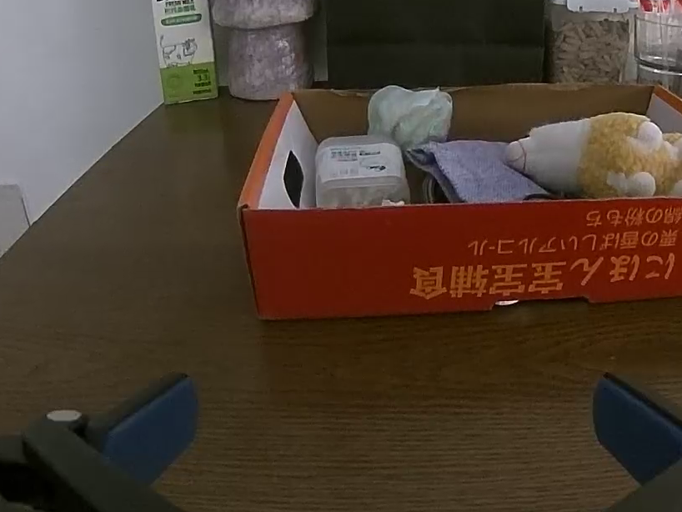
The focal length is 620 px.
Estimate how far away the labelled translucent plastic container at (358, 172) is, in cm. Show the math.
True size ≈ 6.2 cm
Edge pixels: (315, 172), (404, 169)
Apparent size = √((404 − 315)² + (172 − 169)²) = 89 px
Distance = focal length × true size / apparent size = 620 × 6.2 / 89 = 43.2 cm
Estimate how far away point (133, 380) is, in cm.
30.8
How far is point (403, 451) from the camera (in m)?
0.267
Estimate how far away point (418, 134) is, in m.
0.476
